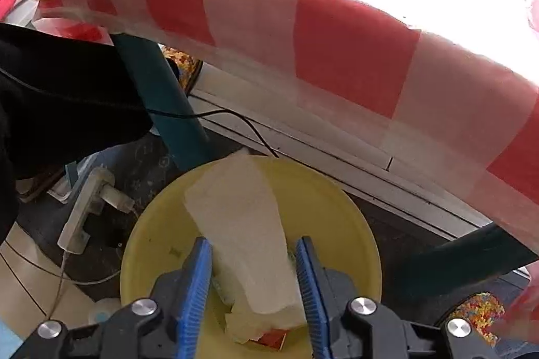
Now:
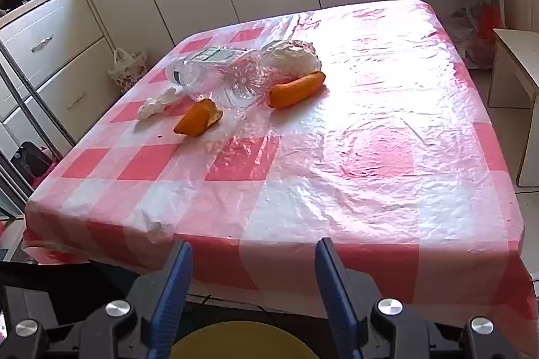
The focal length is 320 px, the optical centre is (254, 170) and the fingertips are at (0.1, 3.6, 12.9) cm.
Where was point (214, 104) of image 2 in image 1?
out of view
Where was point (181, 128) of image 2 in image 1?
out of view
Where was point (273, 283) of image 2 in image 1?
[422, 117]
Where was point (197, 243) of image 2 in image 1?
[347, 11]
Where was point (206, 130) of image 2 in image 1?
out of view
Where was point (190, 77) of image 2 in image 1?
out of view
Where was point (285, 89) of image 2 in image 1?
out of view
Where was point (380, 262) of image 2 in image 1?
out of view
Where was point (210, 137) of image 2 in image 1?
out of view
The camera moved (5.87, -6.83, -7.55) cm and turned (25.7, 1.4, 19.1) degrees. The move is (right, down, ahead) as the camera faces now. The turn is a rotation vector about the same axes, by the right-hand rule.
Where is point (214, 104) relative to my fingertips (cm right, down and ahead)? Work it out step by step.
In image 1: out of view, so can't triangulate
Estimated depth ≈ 32.9 cm
Right of the camera = (x - centre x) × depth / focal length = (214 - 254) × 32.9 / 320 = -4.1 cm
Down from the camera = (y - centre y) × depth / focal length = (104 - 170) × 32.9 / 320 = -6.8 cm
From the fingertips = (right, down, depth) - fingertips = (-4.1, -6.8, 32.9) - (0.1, 3.6, 12.9) = (-4.2, -10.4, 20.0) cm
Is that point where the fingertips would close? no
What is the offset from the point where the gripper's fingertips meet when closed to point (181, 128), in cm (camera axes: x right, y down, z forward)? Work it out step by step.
In image 1: out of view, so can't triangulate
Estimated depth ≈ 31.5 cm
Right of the camera ≈ -7.4 cm
Down from the camera ≈ -4.3 cm
From the fingertips = (right, down, depth) - fingertips = (-7.4, -4.3, 31.5) - (0.1, 3.6, 12.9) = (-7.5, -7.9, 18.6) cm
Is that point where the fingertips would close? no
